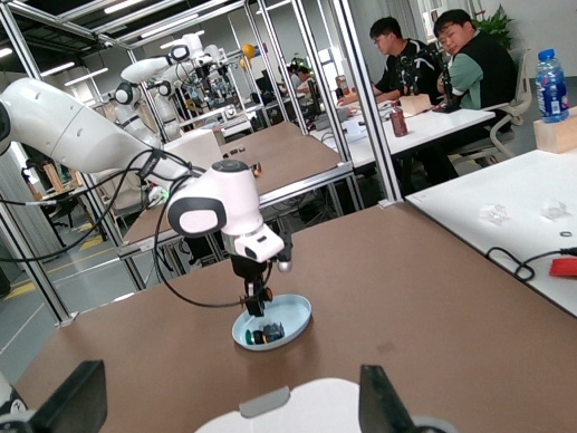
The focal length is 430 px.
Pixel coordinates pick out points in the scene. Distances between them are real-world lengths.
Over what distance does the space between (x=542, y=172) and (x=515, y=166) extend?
0.109 metres

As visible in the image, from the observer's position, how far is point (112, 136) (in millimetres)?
677

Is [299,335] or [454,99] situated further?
[454,99]

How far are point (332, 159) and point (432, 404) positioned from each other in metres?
1.720

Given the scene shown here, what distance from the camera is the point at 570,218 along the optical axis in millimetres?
988

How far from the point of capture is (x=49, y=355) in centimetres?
118.6

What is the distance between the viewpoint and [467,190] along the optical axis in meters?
1.321

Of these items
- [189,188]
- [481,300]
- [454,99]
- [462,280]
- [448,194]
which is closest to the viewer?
[189,188]

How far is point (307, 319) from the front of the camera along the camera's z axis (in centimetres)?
91.5

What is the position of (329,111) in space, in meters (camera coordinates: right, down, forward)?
(0.190, -0.492, 2.031)

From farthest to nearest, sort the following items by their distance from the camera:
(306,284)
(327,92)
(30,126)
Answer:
1. (327,92)
2. (306,284)
3. (30,126)

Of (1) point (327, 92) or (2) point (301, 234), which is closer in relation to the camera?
(2) point (301, 234)

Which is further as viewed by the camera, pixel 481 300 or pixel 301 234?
pixel 301 234

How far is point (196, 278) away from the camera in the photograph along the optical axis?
4.439ft

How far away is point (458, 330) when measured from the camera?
2.506 feet

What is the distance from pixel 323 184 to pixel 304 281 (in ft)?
3.416

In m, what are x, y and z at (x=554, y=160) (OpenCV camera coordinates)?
(0.785, -0.167, 1.313)

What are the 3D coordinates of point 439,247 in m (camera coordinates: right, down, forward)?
(0.359, 0.074, 1.053)

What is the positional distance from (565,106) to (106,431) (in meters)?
1.501

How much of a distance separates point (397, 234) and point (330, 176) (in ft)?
3.053

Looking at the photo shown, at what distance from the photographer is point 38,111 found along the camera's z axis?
24.12 inches

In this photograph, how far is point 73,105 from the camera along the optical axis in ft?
2.113

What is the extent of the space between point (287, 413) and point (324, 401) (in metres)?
0.045
